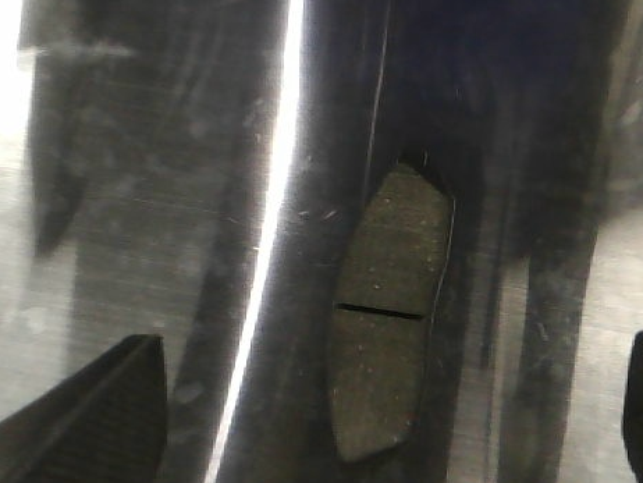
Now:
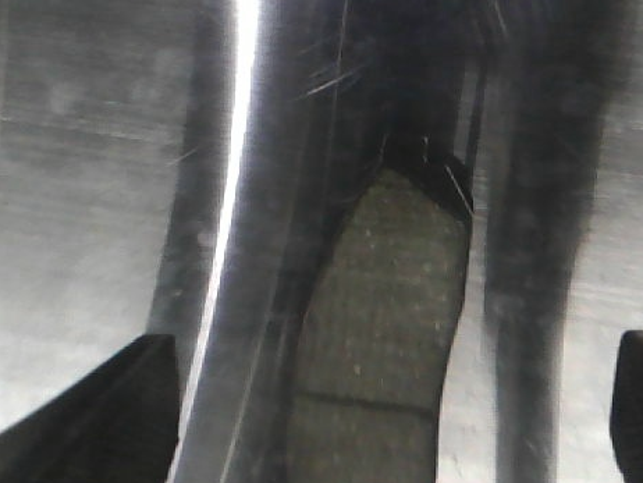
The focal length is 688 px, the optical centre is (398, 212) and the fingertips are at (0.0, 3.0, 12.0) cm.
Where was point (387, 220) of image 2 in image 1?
[399, 192]
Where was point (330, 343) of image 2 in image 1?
[360, 269]
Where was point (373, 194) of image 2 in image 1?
[391, 176]
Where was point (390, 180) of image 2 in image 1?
[402, 168]
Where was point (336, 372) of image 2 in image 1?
[363, 288]
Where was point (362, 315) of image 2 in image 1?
[381, 251]
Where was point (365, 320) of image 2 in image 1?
[383, 254]
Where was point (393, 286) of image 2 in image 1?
[401, 233]
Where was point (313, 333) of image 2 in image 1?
[350, 262]
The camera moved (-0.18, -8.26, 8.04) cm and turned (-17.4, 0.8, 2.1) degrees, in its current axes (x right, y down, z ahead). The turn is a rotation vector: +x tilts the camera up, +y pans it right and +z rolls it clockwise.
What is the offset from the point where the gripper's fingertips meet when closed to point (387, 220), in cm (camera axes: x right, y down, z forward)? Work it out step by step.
Match in image 1: (399, 192)
Lens distortion: small
With the camera's turn undone = (399, 192) rotated by (17.4, -0.8, -2.1) degrees = (384, -26)
Shift in y = -26 - 220 = -246 px
Pixels from centre = -26 - 212 = -238 px
Depth = (focal length * move down - pixels from centre * move ahead) / shift = (688 * (-8.26) - (-238) * 8.04) / (-246) = (-5682.88 - (-1913.52)) / (-246) = -3769.36 / (-246) = 15.3 cm
Right of the camera = (x - centre x) * depth / focal length = (387 - 398) * 15.3 / 688 = -0.2 cm
Down from the camera = (y - centre y) * depth / focal length = (220 - 212) * 15.3 / 688 = 0.2 cm
From the fingertips = (right, down, depth) - fingertips = (-0.2, 0.2, 15.3) - (0.0, 3.0, 12.0) = (-0.2, -2.8, 3.3) cm
Between the fingers? no
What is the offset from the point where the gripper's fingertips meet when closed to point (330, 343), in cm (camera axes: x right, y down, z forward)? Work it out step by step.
Match in image 1: (360, 269)
Lens distortion: small
With the camera's turn undone = (360, 269) rotated by (17.4, -0.8, -2.1) degrees = (348, 59)
Shift in y = 59 - 343 = -284 px
Pixels from centre = 59 - 212 = -153 px
Depth = (focal length * move down - pixels from centre * move ahead) / shift = (688 * (-8.26) - (-153) * 8.04) / (-284) = (-5682.88 - (-1230.12)) / (-284) = -4452.76 / (-284) = 15.7 cm
Right of the camera = (x - centre x) * depth / focal length = (330 - 398) * 15.7 / 688 = -1.6 cm
Down from the camera = (y - centre y) * depth / focal length = (343 - 212) * 15.7 / 688 = 3.0 cm
From the fingertips = (right, down, depth) - fingertips = (-1.6, 3.0, 15.7) - (0.0, 3.0, 12.0) = (-1.6, 0.0, 3.7) cm
Between the fingers? no
